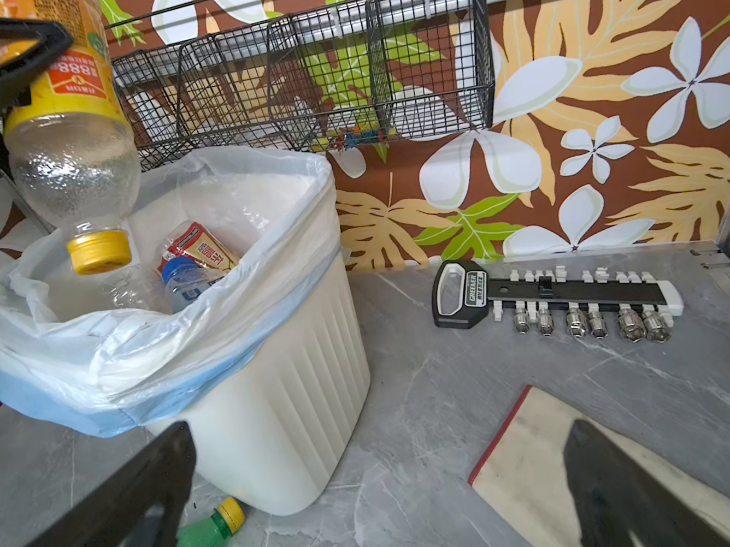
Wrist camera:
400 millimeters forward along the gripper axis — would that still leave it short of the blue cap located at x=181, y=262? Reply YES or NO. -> NO
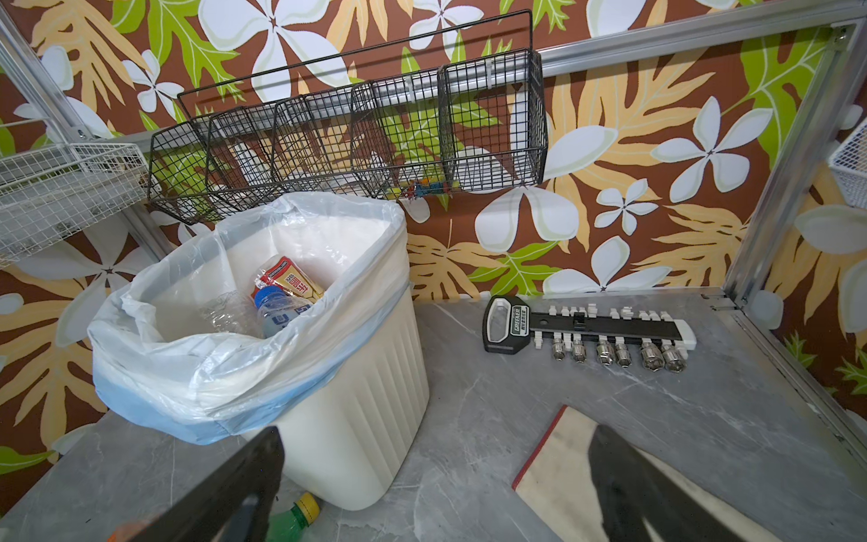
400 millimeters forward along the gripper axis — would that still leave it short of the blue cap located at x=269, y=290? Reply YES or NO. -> NO
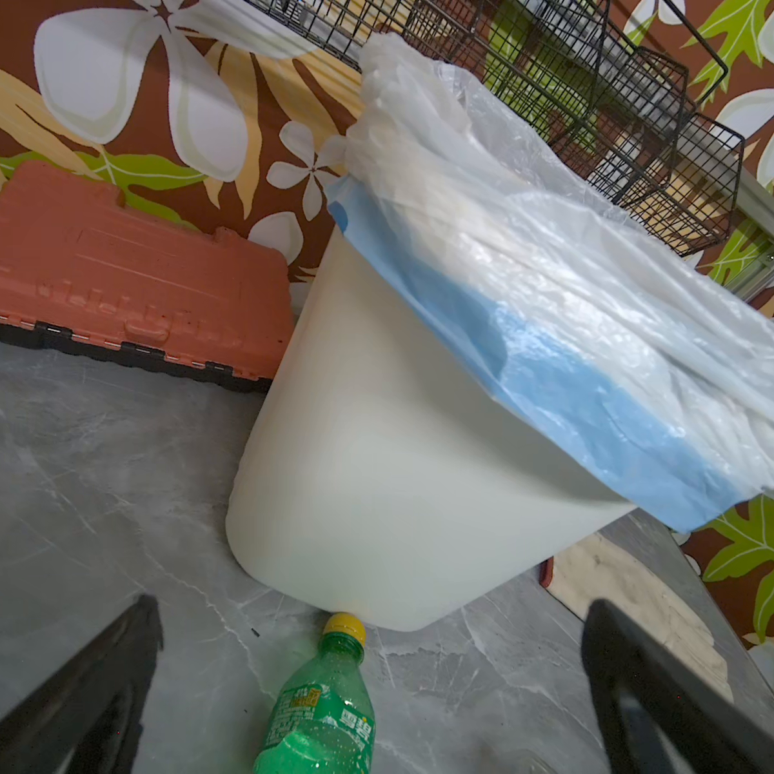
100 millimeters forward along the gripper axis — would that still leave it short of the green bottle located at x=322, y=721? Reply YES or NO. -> NO
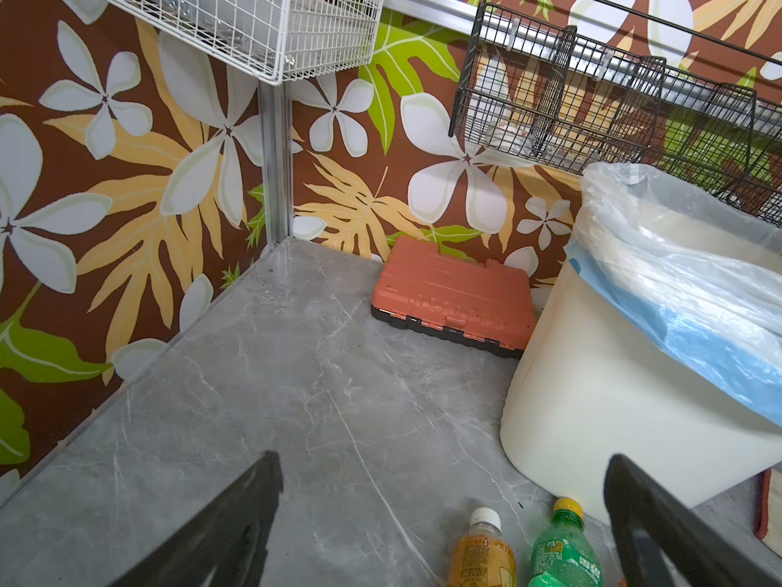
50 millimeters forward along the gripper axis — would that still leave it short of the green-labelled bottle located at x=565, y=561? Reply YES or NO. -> YES
